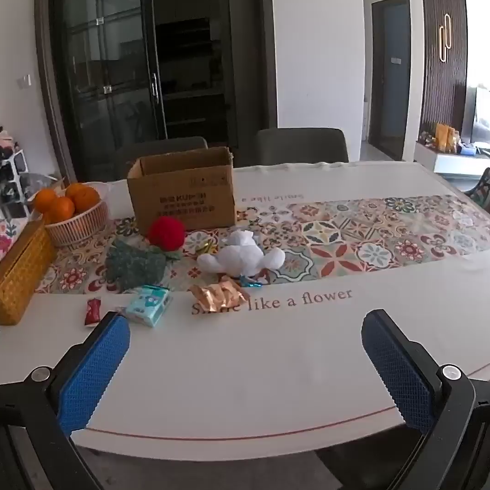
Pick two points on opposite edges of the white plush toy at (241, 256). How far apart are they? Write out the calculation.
Actual size: about 8.5 cm
Endpoints: (241, 230), (241, 276)
Apparent size = 276 - 230 = 46 px
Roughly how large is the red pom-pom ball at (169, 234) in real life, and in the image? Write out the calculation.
Actual size: about 7.6 cm
Endpoints: (149, 227), (184, 239)
Apparent size = sqrt((184 - 149)^2 + (239 - 227)^2) = 37 px
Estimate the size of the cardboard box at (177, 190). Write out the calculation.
Actual size: about 22.4 cm
Endpoints: (131, 196), (232, 185)
Apparent size = sqrt((232 - 131)^2 + (196 - 185)^2) = 102 px
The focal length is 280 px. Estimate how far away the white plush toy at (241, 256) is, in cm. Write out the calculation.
Distance = focal length * actual size / apparent size = 280 * 8.5 / 46 = 51.7 cm
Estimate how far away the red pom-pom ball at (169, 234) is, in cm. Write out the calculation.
Distance = focal length * actual size / apparent size = 280 * 7.6 / 37 = 57.5 cm
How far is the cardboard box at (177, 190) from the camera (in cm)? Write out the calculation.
Distance = focal length * actual size / apparent size = 280 * 22.4 / 102 = 61.5 cm
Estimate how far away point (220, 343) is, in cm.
39.6
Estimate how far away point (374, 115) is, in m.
3.581
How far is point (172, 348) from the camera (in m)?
0.389
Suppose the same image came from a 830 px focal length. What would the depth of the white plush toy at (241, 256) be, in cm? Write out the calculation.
Distance = focal length * actual size / apparent size = 830 * 8.5 / 46 = 153.4 cm
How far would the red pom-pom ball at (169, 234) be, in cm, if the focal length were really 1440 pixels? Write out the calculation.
Distance = focal length * actual size / apparent size = 1440 * 7.6 / 37 = 295.8 cm
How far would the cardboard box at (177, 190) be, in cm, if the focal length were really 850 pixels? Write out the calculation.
Distance = focal length * actual size / apparent size = 850 * 22.4 / 102 = 186.7 cm
